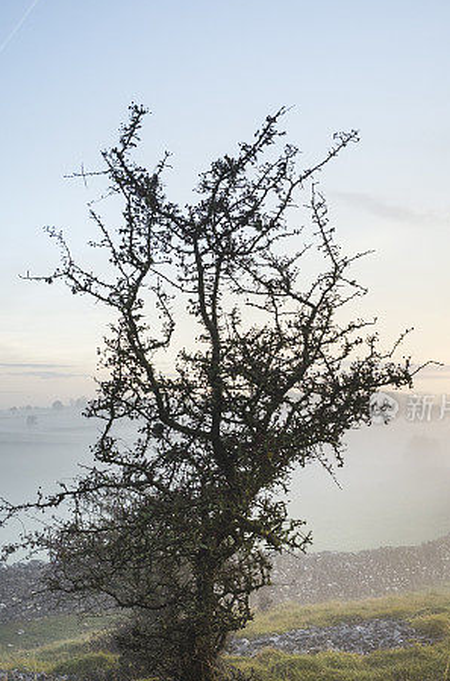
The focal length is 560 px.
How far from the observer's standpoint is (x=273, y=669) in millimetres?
14289

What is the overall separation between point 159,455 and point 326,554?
145 ft

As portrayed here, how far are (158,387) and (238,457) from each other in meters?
1.85

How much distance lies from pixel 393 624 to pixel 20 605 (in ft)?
86.4

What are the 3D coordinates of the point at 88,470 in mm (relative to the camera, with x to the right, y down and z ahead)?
(-2373, 2299, 9519)

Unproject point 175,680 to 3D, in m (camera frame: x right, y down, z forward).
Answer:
(-0.97, 6.58, 10.17)

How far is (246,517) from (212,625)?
8.35ft

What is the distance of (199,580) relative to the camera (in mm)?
9601

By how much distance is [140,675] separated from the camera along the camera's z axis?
15504 millimetres

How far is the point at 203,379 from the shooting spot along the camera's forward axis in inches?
396

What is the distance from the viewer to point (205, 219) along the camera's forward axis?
9.86 metres

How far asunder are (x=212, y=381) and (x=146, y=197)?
3.27 meters

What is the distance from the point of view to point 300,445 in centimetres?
951

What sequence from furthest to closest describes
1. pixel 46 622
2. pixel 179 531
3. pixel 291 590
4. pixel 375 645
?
pixel 291 590
pixel 46 622
pixel 375 645
pixel 179 531

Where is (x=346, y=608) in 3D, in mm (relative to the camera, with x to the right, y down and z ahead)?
(5976, 13330, 26704)

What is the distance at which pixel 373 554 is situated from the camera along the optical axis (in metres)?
47.9

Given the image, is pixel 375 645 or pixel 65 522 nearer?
pixel 65 522

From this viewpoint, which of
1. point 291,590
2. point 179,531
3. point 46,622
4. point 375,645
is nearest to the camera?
point 179,531

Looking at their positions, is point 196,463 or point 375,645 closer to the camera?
point 196,463

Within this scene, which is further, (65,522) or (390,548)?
(390,548)

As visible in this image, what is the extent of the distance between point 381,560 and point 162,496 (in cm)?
4330

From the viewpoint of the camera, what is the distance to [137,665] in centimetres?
1585

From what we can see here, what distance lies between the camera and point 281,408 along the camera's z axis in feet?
33.7
